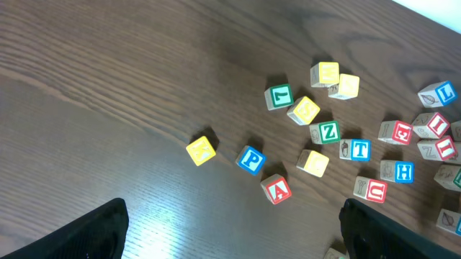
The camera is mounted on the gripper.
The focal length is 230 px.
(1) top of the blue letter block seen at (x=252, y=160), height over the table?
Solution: 3.1 cm.
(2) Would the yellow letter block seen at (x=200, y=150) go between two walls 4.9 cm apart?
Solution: Yes.
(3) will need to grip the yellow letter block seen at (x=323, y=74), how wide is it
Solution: 3.9 cm.
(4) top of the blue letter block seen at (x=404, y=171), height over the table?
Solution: 3.1 cm.
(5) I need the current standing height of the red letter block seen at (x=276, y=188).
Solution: 3.1 cm.
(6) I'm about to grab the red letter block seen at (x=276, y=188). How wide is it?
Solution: 3.2 cm.
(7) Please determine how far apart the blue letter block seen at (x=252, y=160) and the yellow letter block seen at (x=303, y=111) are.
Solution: 10.1 cm.
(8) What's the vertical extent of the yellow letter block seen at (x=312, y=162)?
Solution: 3.1 cm.
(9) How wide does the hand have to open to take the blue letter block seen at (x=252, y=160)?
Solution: 3.2 cm.
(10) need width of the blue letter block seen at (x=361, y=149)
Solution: 2.9 cm.
